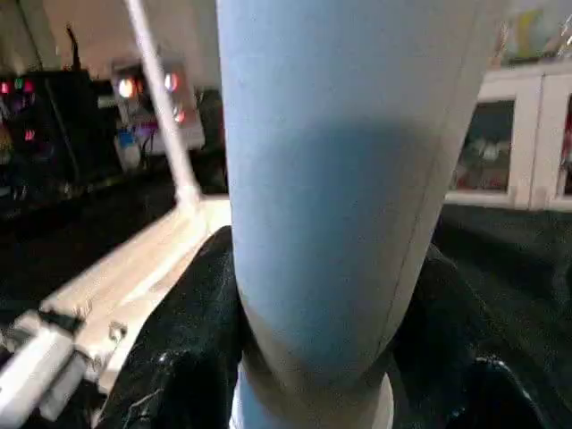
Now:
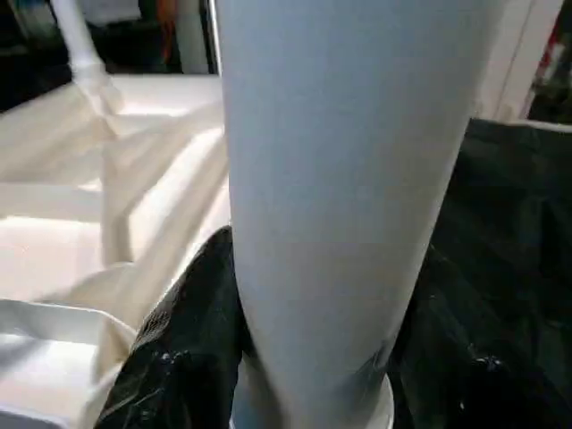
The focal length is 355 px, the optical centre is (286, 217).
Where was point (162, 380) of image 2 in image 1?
on the gripper
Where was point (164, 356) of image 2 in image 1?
on the gripper
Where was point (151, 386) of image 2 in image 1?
on the gripper
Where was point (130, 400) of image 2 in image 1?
on the gripper
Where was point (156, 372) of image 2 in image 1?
on the gripper
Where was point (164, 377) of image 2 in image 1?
on the gripper
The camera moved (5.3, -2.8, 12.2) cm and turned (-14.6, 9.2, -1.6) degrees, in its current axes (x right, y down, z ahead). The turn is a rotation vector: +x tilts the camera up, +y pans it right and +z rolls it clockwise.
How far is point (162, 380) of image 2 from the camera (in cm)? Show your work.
Match in image 1: it moves with the camera, so can't triangulate
Estimated depth ≈ 5.1 cm
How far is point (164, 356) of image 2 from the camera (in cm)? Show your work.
Match in image 1: it moves with the camera, so can't triangulate
Estimated depth ≈ 5.3 cm
